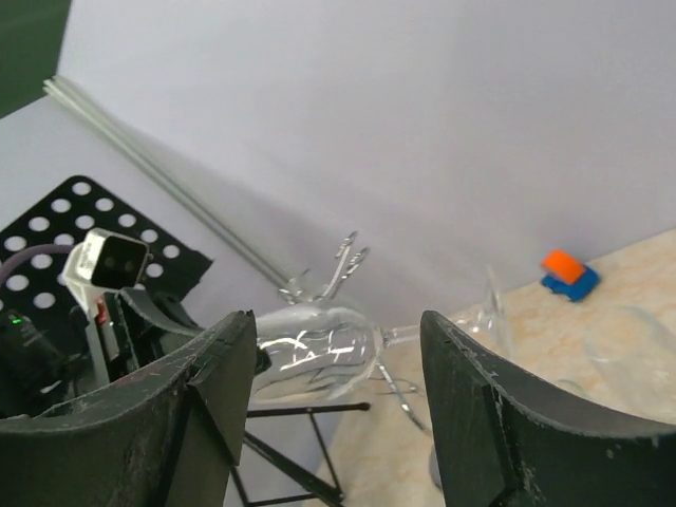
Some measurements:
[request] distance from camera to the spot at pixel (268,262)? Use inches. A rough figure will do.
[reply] 43 inches
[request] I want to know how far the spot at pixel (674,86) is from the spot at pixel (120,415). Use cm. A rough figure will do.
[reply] 68 centimeters
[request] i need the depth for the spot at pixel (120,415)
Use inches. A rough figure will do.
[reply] 3 inches
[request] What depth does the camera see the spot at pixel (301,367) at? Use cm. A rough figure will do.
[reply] 29 centimeters
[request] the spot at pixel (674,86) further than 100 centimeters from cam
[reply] No
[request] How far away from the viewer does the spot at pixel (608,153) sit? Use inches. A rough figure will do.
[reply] 24 inches
